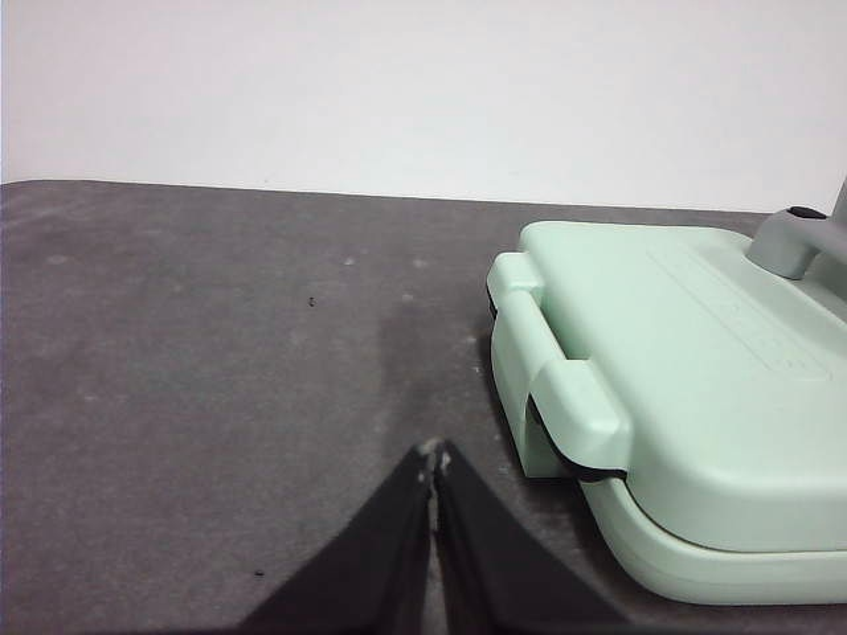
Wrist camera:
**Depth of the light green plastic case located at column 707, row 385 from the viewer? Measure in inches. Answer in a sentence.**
The distance from the camera to the light green plastic case located at column 707, row 385 is 9.6 inches.

